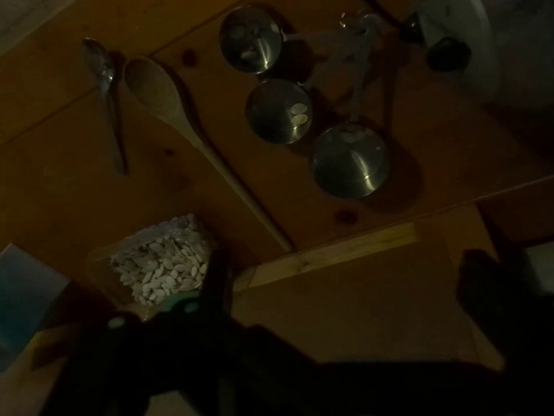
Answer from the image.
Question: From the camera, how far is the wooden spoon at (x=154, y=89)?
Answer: I'd estimate 46.9 centimeters.

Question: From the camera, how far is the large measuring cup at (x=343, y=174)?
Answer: I'd estimate 46.6 centimeters.

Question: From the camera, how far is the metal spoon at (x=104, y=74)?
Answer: I'd estimate 46.9 centimeters.

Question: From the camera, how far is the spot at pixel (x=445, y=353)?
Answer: I'd estimate 37.0 centimeters.

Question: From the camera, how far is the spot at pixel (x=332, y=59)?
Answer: I'd estimate 41.8 centimeters.

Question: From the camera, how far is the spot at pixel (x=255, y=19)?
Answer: I'd estimate 40.0 centimeters.

